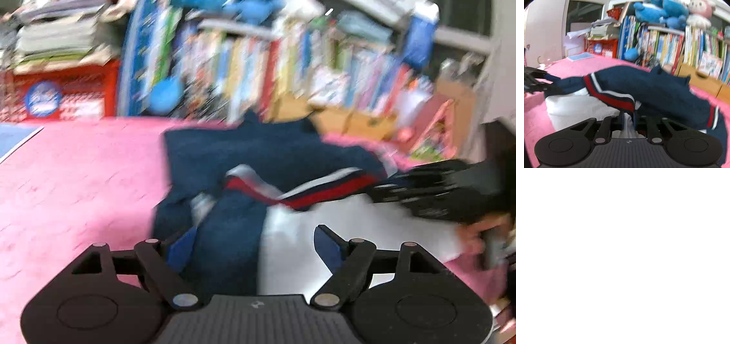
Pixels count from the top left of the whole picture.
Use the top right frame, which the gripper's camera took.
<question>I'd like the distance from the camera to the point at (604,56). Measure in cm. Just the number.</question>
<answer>58.8</answer>
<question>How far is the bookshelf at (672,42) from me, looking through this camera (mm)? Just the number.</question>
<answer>412</answer>
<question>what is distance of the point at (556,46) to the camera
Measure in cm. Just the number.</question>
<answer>49.7</answer>
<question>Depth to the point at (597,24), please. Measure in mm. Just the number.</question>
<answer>531</answer>
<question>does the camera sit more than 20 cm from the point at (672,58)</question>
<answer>yes</answer>
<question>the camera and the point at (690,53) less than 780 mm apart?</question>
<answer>yes</answer>
